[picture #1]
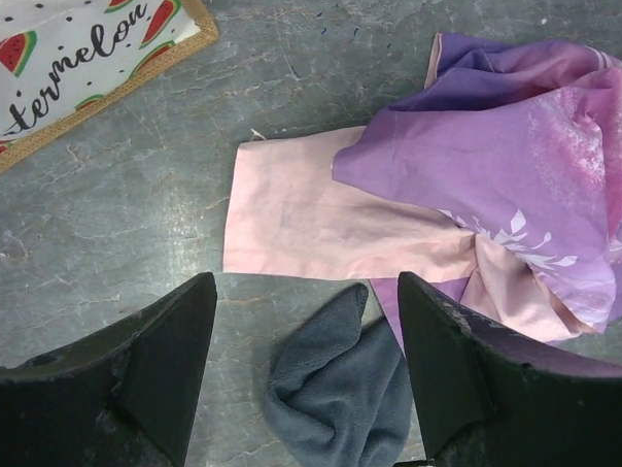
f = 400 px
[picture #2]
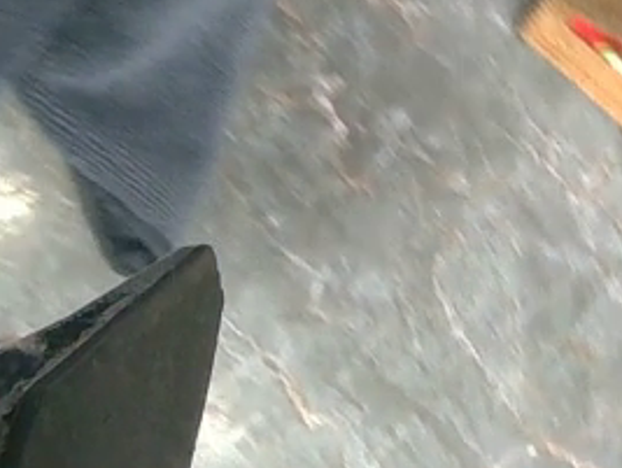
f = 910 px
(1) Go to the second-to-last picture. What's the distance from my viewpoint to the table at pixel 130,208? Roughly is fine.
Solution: 34 cm
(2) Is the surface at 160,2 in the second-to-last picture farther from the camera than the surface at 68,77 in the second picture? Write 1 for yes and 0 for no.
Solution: 1
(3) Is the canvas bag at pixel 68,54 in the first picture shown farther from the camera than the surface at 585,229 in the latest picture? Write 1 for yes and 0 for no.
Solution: 0
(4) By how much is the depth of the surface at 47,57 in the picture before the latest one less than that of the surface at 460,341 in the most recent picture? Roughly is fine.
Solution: 8 cm
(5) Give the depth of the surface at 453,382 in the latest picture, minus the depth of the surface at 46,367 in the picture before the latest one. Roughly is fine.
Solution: 25 cm
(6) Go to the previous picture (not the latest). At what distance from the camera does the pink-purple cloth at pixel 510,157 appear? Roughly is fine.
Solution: 29 cm
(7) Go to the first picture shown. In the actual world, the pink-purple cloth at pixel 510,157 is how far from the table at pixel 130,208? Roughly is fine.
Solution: 31 cm
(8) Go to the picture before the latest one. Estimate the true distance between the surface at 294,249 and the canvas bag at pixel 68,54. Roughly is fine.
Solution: 22 cm
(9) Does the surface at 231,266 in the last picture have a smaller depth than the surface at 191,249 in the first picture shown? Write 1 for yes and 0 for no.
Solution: 1
